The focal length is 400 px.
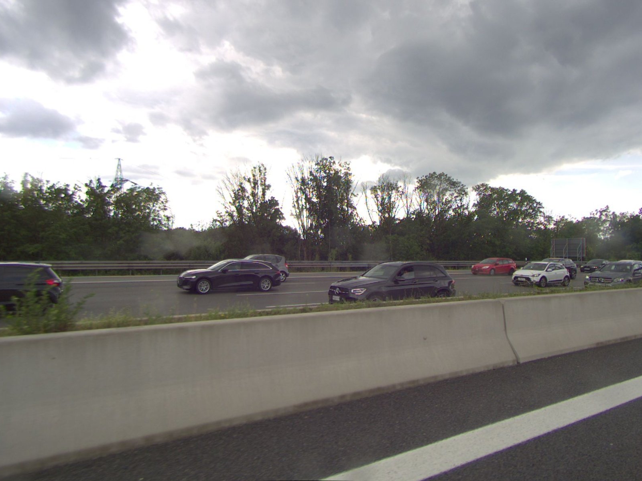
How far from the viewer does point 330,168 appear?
221 ft

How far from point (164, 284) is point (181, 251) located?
175ft

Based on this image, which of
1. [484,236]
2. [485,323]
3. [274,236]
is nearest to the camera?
[485,323]

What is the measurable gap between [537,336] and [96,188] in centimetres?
6196

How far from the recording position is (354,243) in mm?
71846

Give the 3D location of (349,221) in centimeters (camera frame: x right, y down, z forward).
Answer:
(534, -349, 7409)

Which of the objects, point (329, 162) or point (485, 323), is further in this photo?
point (329, 162)

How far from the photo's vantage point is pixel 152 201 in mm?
66183

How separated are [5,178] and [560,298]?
2295 inches

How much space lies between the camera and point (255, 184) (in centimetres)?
6896

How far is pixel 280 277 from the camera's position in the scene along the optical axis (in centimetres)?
1880

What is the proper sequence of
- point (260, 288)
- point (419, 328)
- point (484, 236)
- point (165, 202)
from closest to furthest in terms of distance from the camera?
point (419, 328)
point (260, 288)
point (165, 202)
point (484, 236)

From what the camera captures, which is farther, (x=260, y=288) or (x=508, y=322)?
(x=260, y=288)

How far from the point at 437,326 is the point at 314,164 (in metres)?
76.6

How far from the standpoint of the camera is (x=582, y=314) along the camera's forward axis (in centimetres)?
658

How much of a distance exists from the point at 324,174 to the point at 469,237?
31.7m

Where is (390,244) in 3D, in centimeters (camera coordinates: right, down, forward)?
(1314, 71, 7581)

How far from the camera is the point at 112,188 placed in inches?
2215

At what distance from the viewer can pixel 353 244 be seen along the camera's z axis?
2910 inches

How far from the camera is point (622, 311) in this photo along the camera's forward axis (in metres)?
7.29

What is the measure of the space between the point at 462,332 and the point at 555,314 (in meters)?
2.18

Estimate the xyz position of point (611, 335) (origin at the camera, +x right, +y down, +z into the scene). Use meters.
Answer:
(4.77, 1.51, 6.66)

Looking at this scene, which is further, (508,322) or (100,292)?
(100,292)
